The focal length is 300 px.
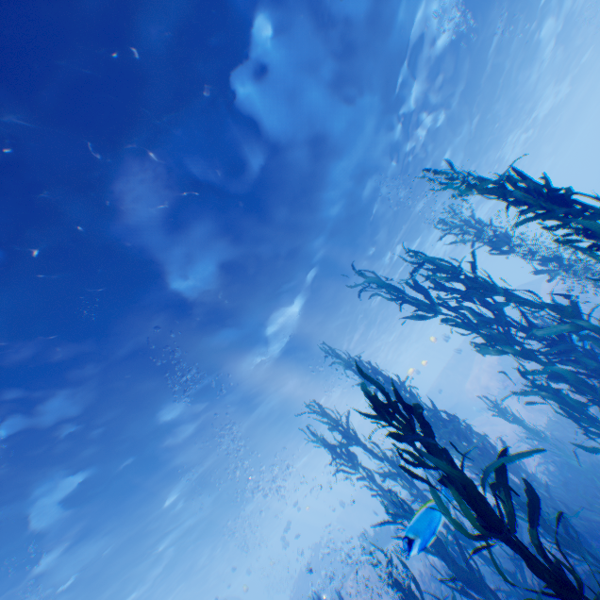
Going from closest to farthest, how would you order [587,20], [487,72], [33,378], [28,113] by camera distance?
[28,113], [33,378], [487,72], [587,20]

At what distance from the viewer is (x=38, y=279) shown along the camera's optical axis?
256 inches

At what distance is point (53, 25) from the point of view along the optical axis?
4.75 m

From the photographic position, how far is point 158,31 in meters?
5.68

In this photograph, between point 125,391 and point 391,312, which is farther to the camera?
point 391,312

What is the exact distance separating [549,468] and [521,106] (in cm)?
2574

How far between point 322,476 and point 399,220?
61630mm

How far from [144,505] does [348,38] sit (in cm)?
2133

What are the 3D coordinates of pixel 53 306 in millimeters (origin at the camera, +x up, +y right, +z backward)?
(-142, -5726, -7014)

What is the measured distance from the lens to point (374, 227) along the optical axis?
16.7m

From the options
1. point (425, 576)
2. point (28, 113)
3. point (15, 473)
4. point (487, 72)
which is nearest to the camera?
point (28, 113)

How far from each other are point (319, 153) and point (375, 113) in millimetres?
3095

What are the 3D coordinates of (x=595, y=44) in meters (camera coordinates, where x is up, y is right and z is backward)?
(25.06, 29.05, -29.63)

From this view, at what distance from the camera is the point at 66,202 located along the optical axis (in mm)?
6112

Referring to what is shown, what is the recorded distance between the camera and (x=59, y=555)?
12497 millimetres

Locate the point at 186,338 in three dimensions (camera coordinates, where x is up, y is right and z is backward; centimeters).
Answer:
(-137, -406, -1081)

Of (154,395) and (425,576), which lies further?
(425,576)

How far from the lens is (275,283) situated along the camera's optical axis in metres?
12.9

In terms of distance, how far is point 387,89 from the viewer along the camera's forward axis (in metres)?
11.2

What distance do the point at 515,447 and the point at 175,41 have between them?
2446 cm

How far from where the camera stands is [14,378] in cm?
729

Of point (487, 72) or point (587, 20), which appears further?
point (587, 20)

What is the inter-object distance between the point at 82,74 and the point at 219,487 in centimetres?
2413
